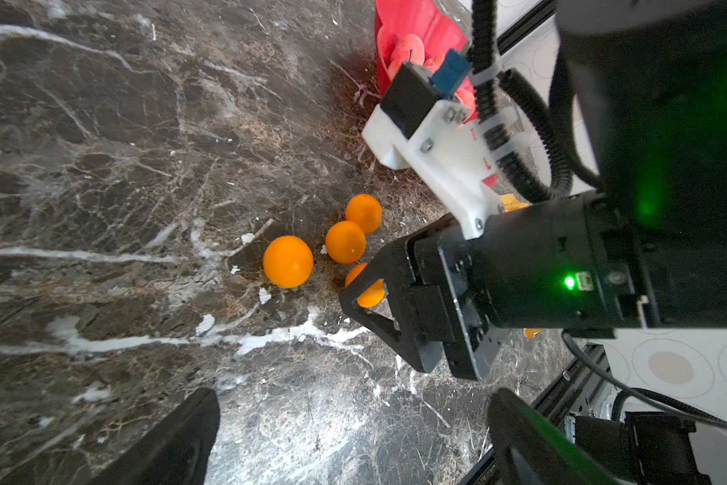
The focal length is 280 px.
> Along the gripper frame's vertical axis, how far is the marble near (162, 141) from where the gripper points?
up by 64mm
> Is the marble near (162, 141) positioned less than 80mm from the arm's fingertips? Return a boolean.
false
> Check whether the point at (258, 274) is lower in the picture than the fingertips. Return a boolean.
false
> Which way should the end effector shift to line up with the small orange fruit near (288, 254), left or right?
left
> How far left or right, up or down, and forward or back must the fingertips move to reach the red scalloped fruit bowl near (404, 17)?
right by 66mm / up by 172mm / forward by 372mm
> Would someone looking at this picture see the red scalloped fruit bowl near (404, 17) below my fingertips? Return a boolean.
false
